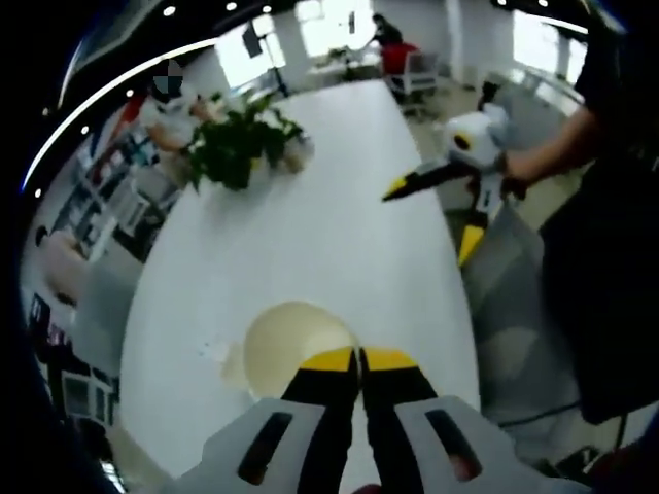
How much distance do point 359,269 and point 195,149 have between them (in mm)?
628

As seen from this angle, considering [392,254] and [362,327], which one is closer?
[362,327]

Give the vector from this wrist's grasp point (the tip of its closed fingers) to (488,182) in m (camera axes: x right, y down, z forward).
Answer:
(0.175, -0.140, 0.106)

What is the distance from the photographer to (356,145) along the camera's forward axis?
751 mm

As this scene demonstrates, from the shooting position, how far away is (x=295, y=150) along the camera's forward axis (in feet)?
2.195

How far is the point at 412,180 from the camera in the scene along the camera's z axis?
29.9cm

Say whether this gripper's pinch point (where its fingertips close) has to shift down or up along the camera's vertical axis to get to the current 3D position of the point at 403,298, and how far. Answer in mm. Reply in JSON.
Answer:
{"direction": "down", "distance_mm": 38}

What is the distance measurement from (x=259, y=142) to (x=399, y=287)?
587 mm

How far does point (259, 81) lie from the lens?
130.28 inches

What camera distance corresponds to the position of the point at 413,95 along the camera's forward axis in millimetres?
2323

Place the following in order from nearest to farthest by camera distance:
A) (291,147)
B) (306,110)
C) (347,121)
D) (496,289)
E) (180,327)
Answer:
(496,289) → (180,327) → (291,147) → (347,121) → (306,110)

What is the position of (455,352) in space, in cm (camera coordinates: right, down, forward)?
(18.4, 17.9, 33.4)

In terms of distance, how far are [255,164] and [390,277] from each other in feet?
1.799

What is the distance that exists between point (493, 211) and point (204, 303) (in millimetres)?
665

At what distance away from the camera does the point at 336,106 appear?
3.511ft

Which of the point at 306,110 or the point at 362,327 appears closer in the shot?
the point at 362,327

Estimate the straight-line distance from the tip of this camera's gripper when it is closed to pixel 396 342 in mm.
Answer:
281

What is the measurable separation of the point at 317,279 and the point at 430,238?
268mm

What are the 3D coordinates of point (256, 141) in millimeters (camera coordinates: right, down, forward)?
(-297, -345, 569)

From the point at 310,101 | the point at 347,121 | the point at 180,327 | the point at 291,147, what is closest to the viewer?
the point at 180,327

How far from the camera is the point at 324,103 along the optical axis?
3.762 ft

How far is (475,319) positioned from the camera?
1.212 ft

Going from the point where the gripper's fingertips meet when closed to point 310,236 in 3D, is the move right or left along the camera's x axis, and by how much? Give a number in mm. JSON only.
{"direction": "left", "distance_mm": 104}

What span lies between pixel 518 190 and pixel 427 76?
2.528m

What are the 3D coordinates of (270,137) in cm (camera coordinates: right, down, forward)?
(-26.0, -36.3, 58.5)

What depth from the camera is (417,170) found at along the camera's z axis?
297 mm

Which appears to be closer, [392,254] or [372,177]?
[392,254]
